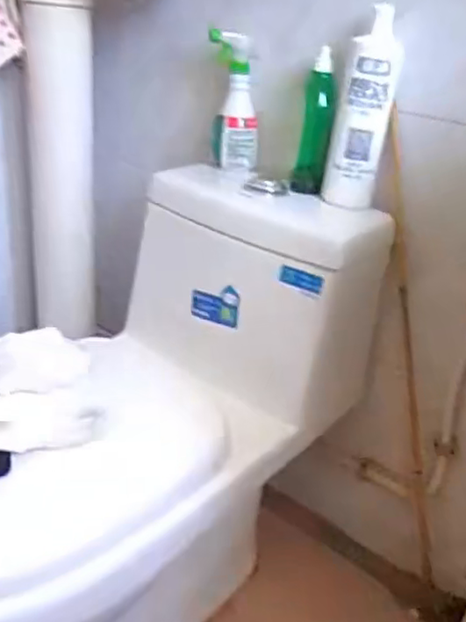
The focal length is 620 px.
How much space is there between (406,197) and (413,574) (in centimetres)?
64.4

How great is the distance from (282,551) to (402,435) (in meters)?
0.306

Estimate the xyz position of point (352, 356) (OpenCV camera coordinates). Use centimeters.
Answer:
(15.8, 5.9, 81.0)

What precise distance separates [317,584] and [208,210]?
0.659 m

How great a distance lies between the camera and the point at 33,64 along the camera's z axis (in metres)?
1.037

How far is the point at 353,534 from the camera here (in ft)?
3.669

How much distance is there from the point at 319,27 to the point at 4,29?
50.9 centimetres

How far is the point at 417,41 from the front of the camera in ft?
2.812

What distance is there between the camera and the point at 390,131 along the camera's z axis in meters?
0.806

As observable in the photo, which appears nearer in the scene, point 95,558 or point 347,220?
point 95,558

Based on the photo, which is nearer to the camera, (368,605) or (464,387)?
(464,387)

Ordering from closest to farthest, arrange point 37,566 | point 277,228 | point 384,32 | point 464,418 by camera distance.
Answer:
point 37,566 → point 384,32 → point 277,228 → point 464,418

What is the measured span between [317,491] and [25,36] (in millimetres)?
920

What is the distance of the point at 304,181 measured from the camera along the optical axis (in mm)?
921

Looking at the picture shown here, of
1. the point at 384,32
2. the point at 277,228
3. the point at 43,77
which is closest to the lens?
the point at 384,32

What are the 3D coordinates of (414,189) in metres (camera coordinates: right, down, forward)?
(0.267, -0.179, 0.882)

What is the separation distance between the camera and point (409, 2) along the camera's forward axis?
2.613 ft

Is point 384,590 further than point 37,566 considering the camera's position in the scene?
Yes

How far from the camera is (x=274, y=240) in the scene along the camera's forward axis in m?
0.840

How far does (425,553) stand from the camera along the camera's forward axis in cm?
105.3

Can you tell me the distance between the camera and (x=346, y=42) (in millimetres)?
800

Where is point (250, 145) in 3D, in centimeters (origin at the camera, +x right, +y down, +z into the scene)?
(2.8, -26.5, 97.1)

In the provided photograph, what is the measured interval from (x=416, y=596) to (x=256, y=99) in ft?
2.852
